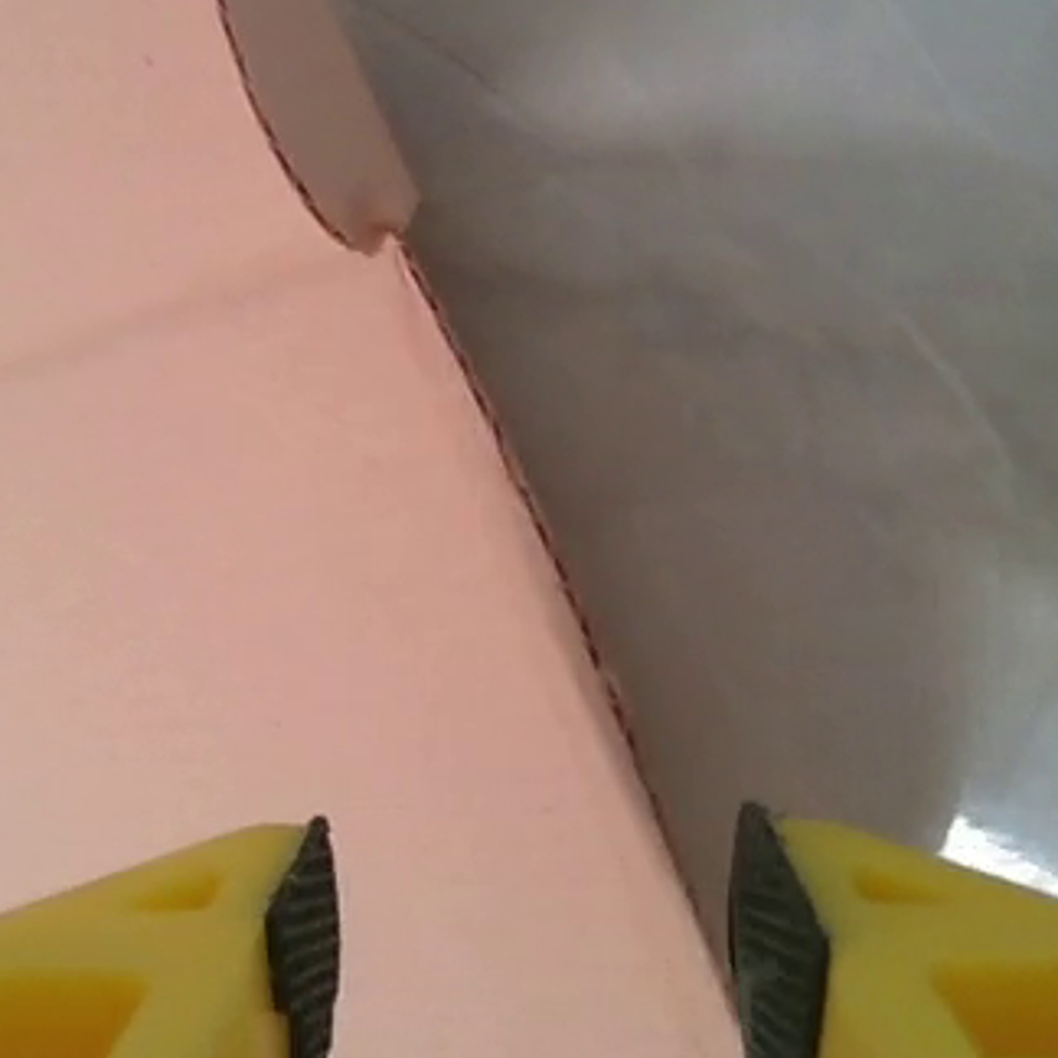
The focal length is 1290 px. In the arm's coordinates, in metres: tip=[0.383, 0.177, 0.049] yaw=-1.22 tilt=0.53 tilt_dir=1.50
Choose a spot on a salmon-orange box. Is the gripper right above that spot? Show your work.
Salmon-orange box: at (73, 468)
Spot straight below the gripper: (725, 664)
Offset right in the image ≈ -0.080 m
Offset up in the image ≈ 0.011 m
Image right, in the arm's axes = (cos(yaw), sin(yaw)) = (cos(-1.22), sin(-1.22)) = (0.344, -0.939)
Image up, in the arm's axes = (-sin(yaw), cos(yaw)) = (0.939, 0.344)
Move = offset right · image right + offset up · image up = -0.080 · (0.344, -0.939) + 0.011 · (0.939, 0.344) = (-0.017, 0.079) m
Goal = tip + move = (0.383, 0.177) + (-0.017, 0.079) = (0.366, 0.256) m
Distance to move = √((-0.017)² + 0.079²) = 0.081 m
Lined up (within 0.02 m)? 0.081 ≥ 0.02, so no
